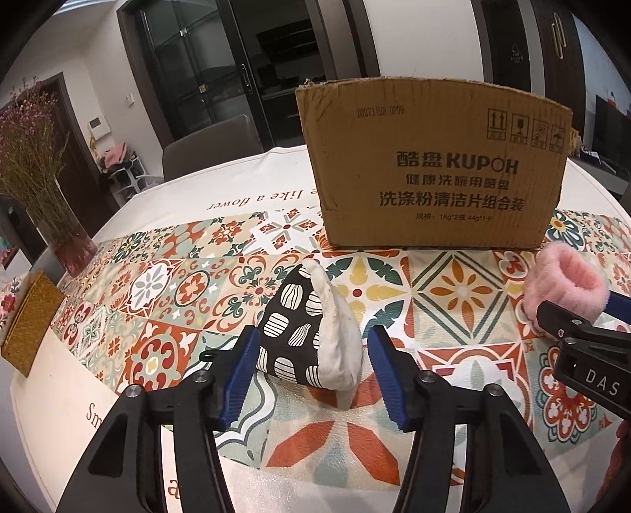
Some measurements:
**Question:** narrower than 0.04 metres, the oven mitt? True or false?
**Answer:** False

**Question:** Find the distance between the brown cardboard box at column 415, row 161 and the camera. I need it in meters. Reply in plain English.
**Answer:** Roughly 0.152 metres.

